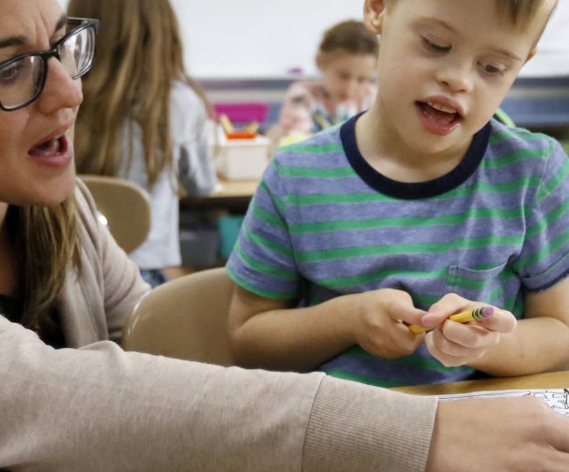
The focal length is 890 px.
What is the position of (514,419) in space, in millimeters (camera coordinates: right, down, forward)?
(183, 146, 719)

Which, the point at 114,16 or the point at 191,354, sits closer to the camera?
the point at 191,354

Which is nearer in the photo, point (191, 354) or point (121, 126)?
point (191, 354)

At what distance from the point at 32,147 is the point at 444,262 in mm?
540

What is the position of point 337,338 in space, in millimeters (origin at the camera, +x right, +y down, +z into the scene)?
(64, 125, 1098)

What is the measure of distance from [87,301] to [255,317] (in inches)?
9.2

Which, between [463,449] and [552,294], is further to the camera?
[552,294]

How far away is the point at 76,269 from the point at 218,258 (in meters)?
2.05

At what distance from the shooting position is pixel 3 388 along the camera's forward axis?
28.1 inches

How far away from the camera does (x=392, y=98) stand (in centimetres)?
114

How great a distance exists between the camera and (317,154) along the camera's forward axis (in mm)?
1249

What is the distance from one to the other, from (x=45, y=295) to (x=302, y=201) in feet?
1.17

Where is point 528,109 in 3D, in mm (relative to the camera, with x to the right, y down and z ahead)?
(1450, -750, 5308)

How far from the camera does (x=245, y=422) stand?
70cm

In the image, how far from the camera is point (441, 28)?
1.07m

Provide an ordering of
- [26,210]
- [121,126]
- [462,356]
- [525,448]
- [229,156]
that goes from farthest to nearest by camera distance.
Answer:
[229,156]
[121,126]
[26,210]
[462,356]
[525,448]

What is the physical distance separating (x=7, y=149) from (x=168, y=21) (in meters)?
1.62

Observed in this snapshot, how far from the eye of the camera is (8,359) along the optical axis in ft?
2.37

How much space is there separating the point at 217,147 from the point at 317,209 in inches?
76.4

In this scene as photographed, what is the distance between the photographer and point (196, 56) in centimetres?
467

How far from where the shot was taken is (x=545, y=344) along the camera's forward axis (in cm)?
110

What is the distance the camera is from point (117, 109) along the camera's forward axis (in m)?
2.37

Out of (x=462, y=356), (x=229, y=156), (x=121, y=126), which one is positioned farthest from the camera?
(x=229, y=156)
